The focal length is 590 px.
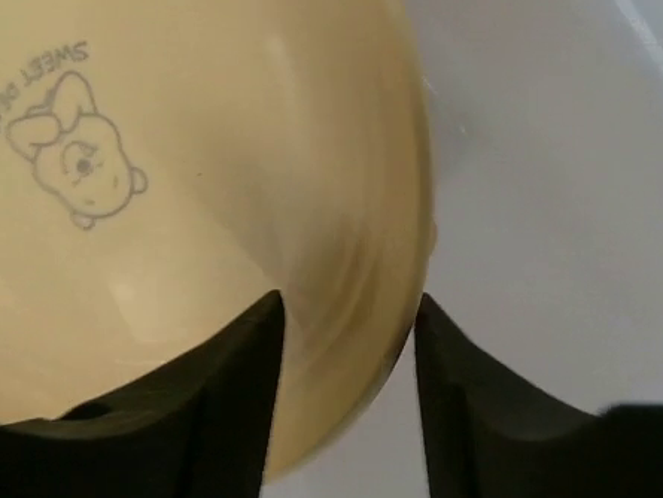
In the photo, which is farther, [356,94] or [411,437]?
[411,437]

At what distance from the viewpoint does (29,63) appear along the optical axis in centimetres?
15.0

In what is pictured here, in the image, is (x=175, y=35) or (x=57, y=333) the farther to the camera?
(x=57, y=333)

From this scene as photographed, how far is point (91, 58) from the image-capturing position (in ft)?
0.479

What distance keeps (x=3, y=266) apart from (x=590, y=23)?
0.177m

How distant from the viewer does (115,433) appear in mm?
63

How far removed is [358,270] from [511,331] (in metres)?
0.065

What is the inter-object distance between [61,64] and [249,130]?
50 millimetres

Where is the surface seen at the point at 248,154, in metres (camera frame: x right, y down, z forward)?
(-0.021, -0.024, 0.147)

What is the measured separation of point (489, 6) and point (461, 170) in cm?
4.6

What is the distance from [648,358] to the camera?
183mm

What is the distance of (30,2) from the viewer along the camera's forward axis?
0.477 feet

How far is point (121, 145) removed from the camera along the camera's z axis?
0.497ft

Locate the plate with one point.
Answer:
(105,143)

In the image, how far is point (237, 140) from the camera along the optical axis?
0.481 feet

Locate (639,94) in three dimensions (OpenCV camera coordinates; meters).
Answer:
(0.085, -0.042, 0.153)

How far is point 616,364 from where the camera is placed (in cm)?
18.5

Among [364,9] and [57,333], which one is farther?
[57,333]
